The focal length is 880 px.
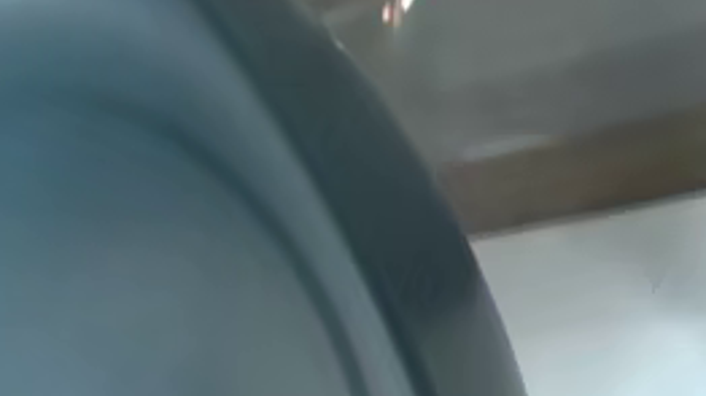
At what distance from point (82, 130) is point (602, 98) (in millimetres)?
136

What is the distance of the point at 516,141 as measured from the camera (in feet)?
0.804

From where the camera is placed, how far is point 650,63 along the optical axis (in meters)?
0.218

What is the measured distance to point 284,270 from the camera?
0.135 metres

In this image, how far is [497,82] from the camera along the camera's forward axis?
9.96 inches

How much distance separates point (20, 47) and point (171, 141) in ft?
0.095

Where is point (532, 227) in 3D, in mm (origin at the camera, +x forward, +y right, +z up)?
(238, 50, -8)

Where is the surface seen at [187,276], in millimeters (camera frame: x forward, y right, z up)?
(144, -25, -12)

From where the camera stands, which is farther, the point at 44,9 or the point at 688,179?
the point at 688,179

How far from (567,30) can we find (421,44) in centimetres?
5.3

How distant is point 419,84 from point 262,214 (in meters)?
0.149

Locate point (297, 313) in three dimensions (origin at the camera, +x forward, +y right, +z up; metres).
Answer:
(0.136, -0.008, -0.018)

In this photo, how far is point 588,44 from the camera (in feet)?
0.762

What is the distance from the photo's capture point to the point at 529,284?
0.777 feet

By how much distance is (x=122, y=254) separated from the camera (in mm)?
149

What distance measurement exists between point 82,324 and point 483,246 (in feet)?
0.408

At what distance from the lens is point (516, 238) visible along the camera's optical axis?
24.1cm

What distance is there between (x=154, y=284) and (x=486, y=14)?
0.149 metres

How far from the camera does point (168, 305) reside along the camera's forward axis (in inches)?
5.78
